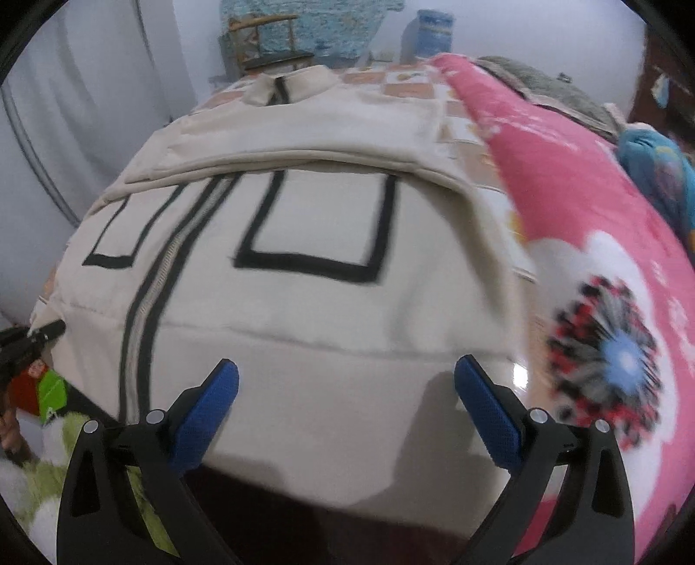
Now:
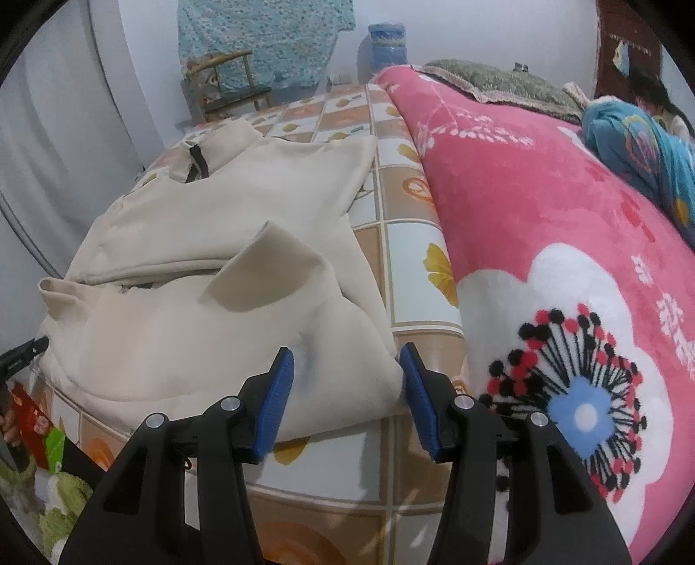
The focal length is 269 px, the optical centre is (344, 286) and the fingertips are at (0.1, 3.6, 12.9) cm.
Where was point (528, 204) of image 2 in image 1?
[580, 197]
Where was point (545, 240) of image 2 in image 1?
[594, 226]
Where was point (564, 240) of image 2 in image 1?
[607, 231]
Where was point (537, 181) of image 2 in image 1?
[585, 181]
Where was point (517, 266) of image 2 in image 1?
[575, 240]
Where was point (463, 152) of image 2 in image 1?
[525, 143]
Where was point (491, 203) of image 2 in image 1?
[553, 190]
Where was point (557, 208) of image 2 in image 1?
[601, 206]
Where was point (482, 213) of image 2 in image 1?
[547, 196]
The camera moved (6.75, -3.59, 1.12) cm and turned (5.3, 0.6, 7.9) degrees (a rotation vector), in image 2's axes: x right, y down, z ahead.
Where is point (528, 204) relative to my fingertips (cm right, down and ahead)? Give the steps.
Match in image 1: (580, 197)
Lens distortion: too large to triangulate
Depth by eye ≈ 17.9 cm
Right of the camera ≈ 15.4 cm
Down from the camera ≈ -6.9 cm
Offset = (right, down, depth) − fingertips = (15.4, -6.9, 17.9) − (0.1, 3.6, 12.9) = (15.3, -10.5, 5.0) cm
Would closing now pinch that exact spot? no
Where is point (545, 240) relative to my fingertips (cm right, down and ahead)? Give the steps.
Match in image 1: (594, 226)
Lens distortion: too large to triangulate
Depth by eye ≈ 15.5 cm
Right of the camera ≈ 14.8 cm
Down from the camera ≈ -3.4 cm
Offset = (right, down, depth) − fingertips = (14.8, -3.4, 15.5) − (0.1, 3.6, 12.9) = (14.7, -7.0, 2.6) cm
Would closing now pinch that exact spot? no
